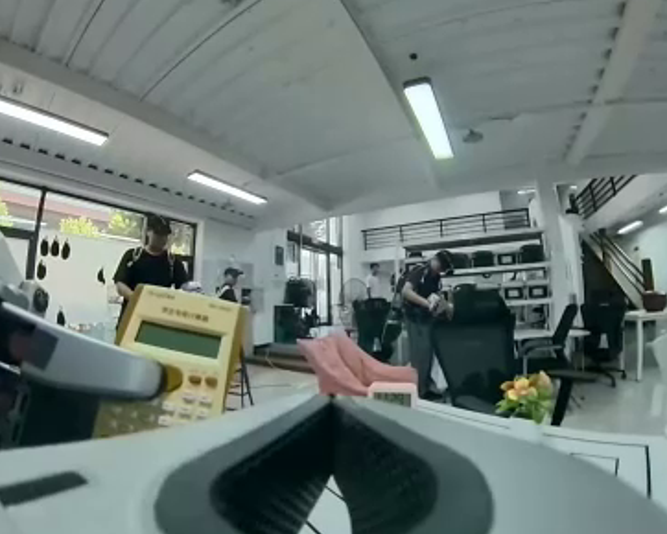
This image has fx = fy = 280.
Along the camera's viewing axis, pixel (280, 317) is 16ft out.
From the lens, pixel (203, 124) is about 8ft away.
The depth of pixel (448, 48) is 6ft.
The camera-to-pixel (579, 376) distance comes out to 3ft.
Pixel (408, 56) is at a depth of 6ft.
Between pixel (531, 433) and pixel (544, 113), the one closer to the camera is pixel (531, 433).
